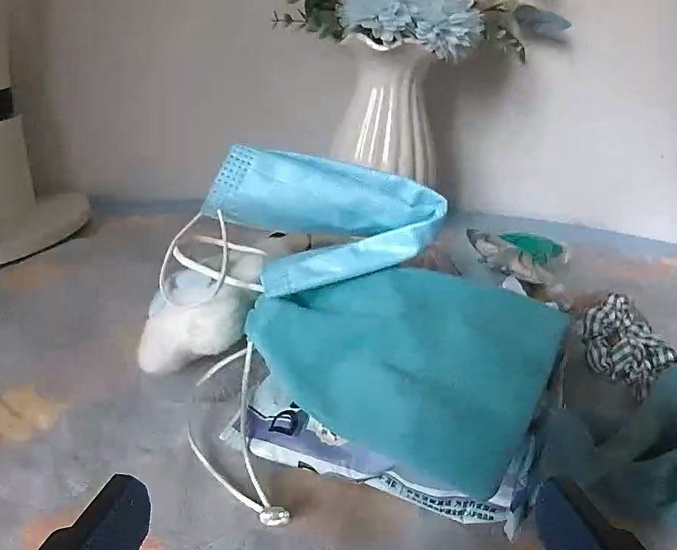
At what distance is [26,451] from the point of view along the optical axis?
0.528 feet

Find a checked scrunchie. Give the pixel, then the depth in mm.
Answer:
(623,340), 219 mm

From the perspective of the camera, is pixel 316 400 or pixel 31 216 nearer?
pixel 316 400

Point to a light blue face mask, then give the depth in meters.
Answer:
(321, 212), 0.183 meters

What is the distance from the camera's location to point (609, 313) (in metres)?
0.229

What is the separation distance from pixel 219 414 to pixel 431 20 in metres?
0.285

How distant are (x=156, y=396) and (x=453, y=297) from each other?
0.143 meters

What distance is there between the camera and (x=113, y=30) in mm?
378

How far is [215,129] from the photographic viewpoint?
44.1cm

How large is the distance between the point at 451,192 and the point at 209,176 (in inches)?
10.16

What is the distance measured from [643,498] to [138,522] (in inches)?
7.89

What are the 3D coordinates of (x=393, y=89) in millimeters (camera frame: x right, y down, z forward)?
(42, -144, 335)

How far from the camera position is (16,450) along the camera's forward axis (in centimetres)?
16.1

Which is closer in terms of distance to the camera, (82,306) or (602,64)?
(82,306)

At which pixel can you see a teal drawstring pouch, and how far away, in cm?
(405, 370), 16.3 cm

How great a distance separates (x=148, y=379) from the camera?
0.698ft

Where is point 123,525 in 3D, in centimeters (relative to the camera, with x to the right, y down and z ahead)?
(-4.8, 5.3, 8.3)

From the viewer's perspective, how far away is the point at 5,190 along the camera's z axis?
372 mm

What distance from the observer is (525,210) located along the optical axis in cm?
50.8

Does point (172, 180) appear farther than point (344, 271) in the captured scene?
Yes

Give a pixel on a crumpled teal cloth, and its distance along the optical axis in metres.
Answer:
(646,445), 0.155 metres
